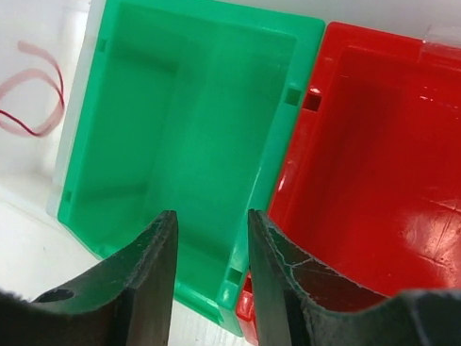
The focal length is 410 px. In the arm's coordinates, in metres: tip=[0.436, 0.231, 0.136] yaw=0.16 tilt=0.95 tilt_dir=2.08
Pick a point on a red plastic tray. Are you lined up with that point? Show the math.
Red plastic tray: at (448, 178)
Where the gripper would land, going straight down: (294, 193)
Error right in the picture ≈ 0.086 m
Error up in the picture ≈ 0.011 m
Picture right, in the arm's axes = (cos(yaw), sin(yaw)) = (cos(0.16), sin(0.16)) = (0.987, 0.159)
Picture up, in the arm's axes = (-sin(yaw), cos(yaw)) = (-0.159, 0.987)
Move = error right * picture right + error up * picture up = 0.086 * (0.987, 0.159) + 0.011 * (-0.159, 0.987) = (0.083, 0.025) m
Goal = tip + move = (0.436, 0.231) + (0.083, 0.025) = (0.519, 0.256) m
Distance to move = sqrt(0.083^2 + 0.025^2) = 0.087 m
Lined up (within 0.02 m)? 0.087 >= 0.02, so no
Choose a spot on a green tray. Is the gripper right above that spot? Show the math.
Green tray: at (204, 61)
Where the gripper would land, going straight down: (294, 193)
Error right in the picture ≈ -0.063 m
Error up in the picture ≈ 0.090 m
Picture right, in the arm's axes = (cos(yaw), sin(yaw)) = (cos(0.16), sin(0.16)) = (0.987, 0.159)
Picture up, in the arm's axes = (-sin(yaw), cos(yaw)) = (-0.159, 0.987)
Move = error right * picture right + error up * picture up = -0.063 * (0.987, 0.159) + 0.090 * (-0.159, 0.987) = (-0.076, 0.079) m
Goal = tip + move = (0.436, 0.231) + (-0.076, 0.079) = (0.360, 0.310) m
Distance to move = sqrt((-0.076)^2 + 0.079^2) = 0.110 m
Lined up (within 0.02 m)? 0.110 >= 0.02, so no
